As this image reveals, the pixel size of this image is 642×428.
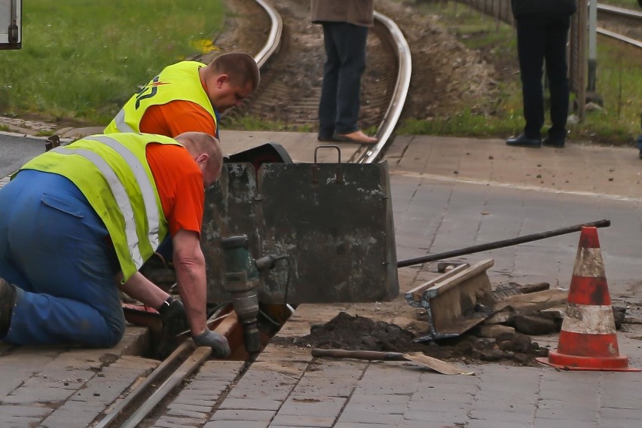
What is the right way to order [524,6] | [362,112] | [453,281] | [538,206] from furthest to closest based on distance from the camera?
[362,112] → [524,6] → [538,206] → [453,281]

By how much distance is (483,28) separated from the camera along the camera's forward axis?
3825 cm

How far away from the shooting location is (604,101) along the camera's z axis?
27.5m

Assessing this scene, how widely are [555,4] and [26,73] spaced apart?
8.02 m

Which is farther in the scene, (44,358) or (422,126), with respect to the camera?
(422,126)

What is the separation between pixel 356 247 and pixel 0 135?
355 inches

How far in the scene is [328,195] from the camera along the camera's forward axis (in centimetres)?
1291

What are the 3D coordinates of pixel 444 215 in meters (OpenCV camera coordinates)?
(0.90, 0.01, 17.80)

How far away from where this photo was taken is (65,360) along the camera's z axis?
1052 cm

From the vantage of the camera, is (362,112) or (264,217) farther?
(362,112)

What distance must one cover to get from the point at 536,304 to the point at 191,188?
2.48 meters

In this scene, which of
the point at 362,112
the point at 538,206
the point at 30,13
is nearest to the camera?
the point at 538,206

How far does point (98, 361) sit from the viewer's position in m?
10.5

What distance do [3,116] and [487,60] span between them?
1006 centimetres

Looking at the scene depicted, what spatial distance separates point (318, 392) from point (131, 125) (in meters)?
3.29

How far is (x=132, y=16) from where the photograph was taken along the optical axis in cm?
3919

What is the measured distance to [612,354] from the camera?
10.6 m

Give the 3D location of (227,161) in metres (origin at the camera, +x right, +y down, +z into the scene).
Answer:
(-0.52, -0.29, 13.52)

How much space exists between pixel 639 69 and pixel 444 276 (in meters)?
20.1

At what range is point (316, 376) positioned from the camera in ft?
33.7

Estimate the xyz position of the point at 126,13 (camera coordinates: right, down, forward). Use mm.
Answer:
(-3178, -3289, 39969)

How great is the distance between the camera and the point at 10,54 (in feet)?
97.4

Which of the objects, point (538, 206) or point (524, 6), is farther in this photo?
point (524, 6)
